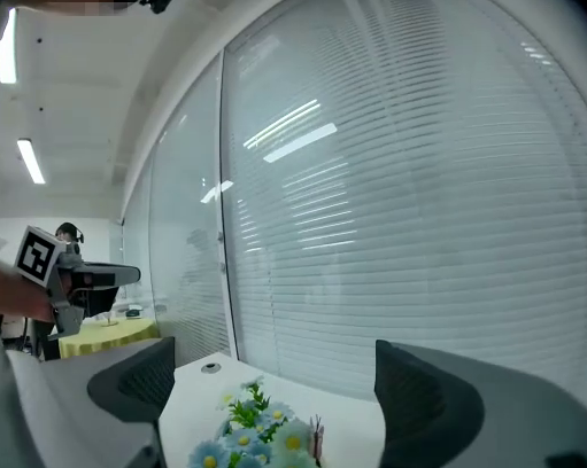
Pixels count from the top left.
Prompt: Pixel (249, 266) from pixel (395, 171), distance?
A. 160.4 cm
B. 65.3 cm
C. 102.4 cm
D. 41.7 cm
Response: D. 41.7 cm

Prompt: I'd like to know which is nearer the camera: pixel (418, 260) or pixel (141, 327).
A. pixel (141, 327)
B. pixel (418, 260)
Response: B. pixel (418, 260)

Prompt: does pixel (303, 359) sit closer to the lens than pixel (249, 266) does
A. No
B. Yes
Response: B. Yes

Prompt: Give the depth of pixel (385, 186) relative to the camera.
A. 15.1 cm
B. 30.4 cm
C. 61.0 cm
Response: B. 30.4 cm

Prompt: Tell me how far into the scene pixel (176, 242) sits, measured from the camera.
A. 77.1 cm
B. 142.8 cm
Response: A. 77.1 cm

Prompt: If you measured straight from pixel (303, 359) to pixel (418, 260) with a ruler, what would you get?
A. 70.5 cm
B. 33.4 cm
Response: B. 33.4 cm

